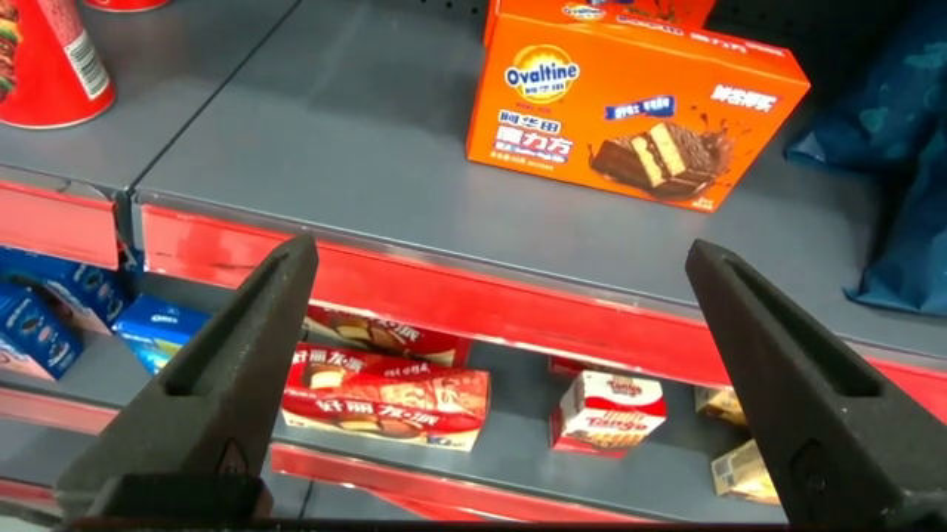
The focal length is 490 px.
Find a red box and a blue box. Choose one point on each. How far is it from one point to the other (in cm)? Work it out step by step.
Red box: pixel (610, 411), depth ≈ 54.2 cm
Blue box: pixel (40, 348), depth ≈ 54.8 cm
Gap across the image ≈ 64.9 cm
Depth gap = 54.8 - 54.2 = 0.6 cm
Total distance = √(gap across the image² + depth gap²) = √(64.9² + 0.6²) = 64.9 cm
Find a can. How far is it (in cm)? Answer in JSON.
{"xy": [56, 87], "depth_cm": 27.1}
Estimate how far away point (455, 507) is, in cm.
63.2
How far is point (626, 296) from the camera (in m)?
0.274
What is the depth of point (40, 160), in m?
0.267
